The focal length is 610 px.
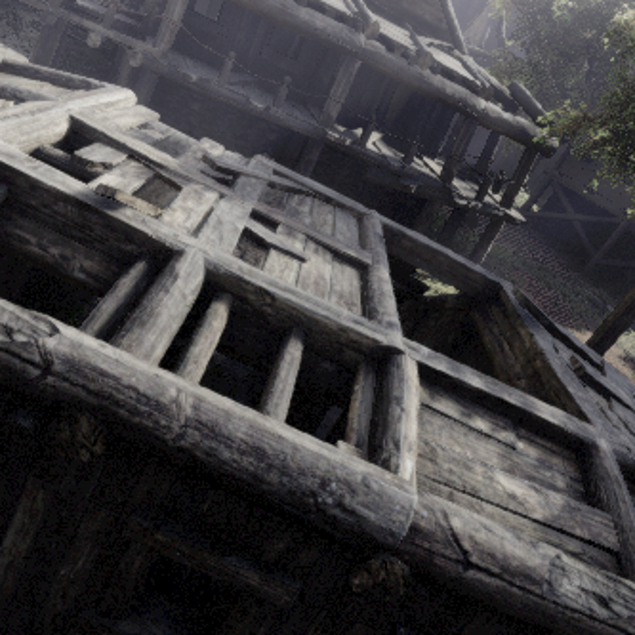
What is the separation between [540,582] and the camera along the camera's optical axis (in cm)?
422

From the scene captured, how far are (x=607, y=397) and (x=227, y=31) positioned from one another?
1368cm

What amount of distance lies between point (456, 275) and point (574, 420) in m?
4.33

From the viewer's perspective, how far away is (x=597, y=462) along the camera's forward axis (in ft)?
19.8

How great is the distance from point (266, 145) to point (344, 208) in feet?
30.1

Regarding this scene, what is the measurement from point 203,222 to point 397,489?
3.82 meters

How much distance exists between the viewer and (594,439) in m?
6.28

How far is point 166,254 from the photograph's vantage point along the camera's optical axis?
5613 mm

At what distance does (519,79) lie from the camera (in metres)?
29.0

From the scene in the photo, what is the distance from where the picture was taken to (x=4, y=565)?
436 cm

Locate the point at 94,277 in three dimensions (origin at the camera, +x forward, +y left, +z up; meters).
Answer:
(5.63, 2.13, 0.37)

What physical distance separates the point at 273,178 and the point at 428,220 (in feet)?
34.1

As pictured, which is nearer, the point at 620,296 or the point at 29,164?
the point at 29,164

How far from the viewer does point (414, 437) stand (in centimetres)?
515

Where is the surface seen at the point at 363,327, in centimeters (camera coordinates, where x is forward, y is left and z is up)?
(604, -42, -11)

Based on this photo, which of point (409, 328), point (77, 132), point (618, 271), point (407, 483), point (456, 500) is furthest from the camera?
point (618, 271)

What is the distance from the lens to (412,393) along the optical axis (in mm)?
5562

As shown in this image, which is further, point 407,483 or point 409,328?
point 409,328

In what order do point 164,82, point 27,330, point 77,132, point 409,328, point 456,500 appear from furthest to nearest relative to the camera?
point 164,82 > point 409,328 > point 77,132 > point 456,500 > point 27,330

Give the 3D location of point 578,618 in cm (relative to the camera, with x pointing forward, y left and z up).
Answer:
(422, -173, -204)

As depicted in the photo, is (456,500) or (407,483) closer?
(407,483)

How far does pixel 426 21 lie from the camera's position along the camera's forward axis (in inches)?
729

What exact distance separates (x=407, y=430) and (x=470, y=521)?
1.03m
